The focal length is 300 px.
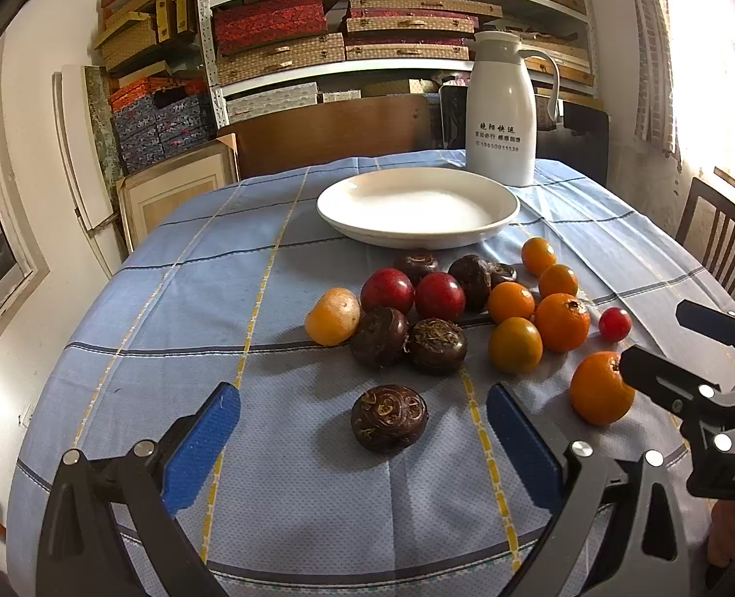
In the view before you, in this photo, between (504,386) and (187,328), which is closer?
(504,386)

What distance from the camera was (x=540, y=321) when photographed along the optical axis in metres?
0.191

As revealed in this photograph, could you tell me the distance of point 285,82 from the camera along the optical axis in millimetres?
1000

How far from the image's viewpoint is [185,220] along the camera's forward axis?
488 mm

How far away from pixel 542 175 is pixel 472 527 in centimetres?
64.9

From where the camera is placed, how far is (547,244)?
0.256 metres

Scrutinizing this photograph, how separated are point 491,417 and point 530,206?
39.0 cm

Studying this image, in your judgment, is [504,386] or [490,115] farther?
[490,115]

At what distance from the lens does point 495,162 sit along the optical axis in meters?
0.464

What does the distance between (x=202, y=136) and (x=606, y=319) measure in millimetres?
1506

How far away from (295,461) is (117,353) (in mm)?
232

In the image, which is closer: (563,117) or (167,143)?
(167,143)

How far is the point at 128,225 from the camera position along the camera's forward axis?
106.7 cm

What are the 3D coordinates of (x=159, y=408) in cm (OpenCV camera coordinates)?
(-15.9, 8.4, 17.9)

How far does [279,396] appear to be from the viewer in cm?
18.8

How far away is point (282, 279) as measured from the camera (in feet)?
0.978

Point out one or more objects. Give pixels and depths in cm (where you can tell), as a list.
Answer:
- blue checked tablecloth (288,293): 28.0 cm
- bare white plate (418,207): 39.6 cm
- dark brown water chestnut (389,424)
- white thermos jug (501,109): 40.4 cm

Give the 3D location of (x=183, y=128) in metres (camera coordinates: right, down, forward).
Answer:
(-0.846, -0.791, 1.037)
